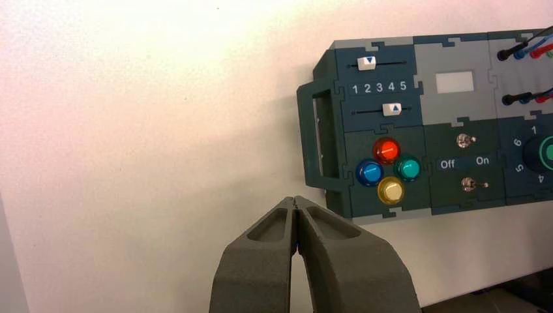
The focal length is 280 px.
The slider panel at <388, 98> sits 13.1 inches from the camera.
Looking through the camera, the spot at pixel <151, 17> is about 15.6 inches away.
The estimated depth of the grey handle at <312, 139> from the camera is 12.8 inches.
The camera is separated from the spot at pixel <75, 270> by 15.0 inches.
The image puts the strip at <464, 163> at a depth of 13.4 inches.
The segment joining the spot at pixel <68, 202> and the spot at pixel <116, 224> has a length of 2.8 inches.
